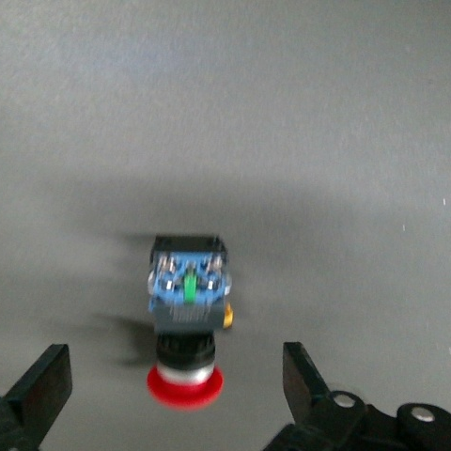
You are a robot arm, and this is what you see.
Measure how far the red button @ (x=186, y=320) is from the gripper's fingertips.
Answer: 24mm, roughly.
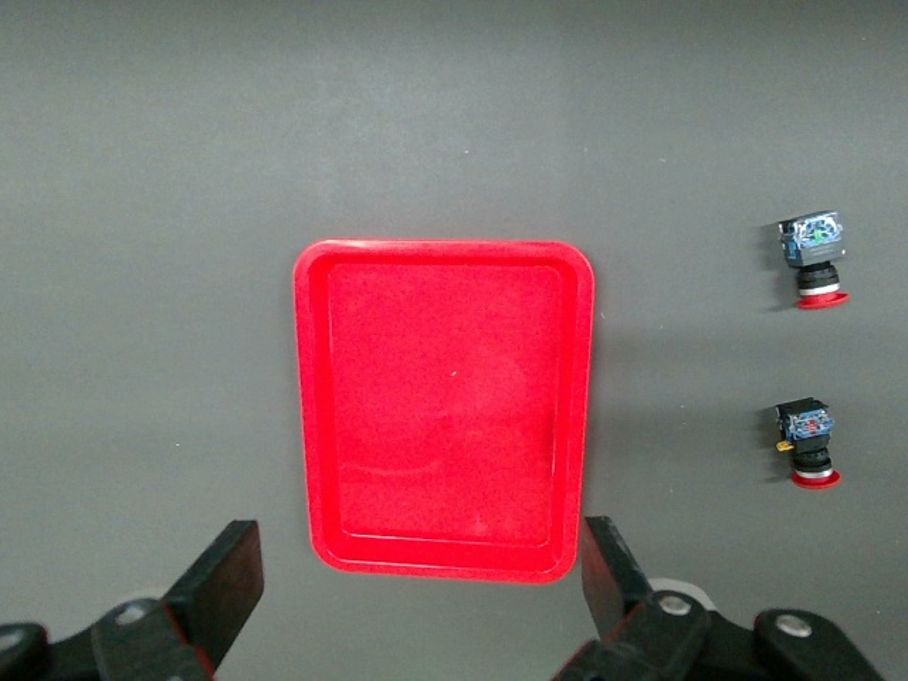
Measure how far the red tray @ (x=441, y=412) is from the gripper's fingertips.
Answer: 368mm, roughly.
